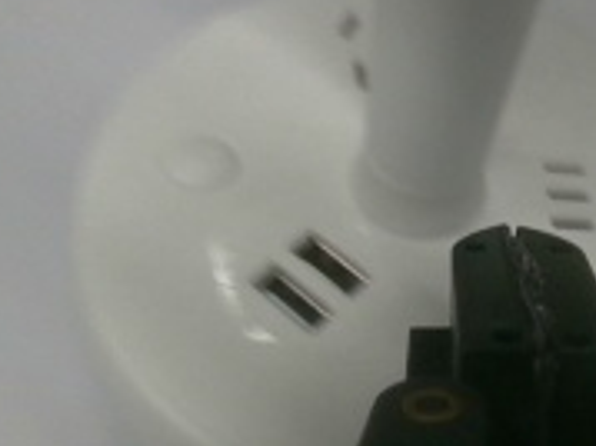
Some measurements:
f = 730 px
the round button vs pixel 54,194, which is further away

pixel 54,194

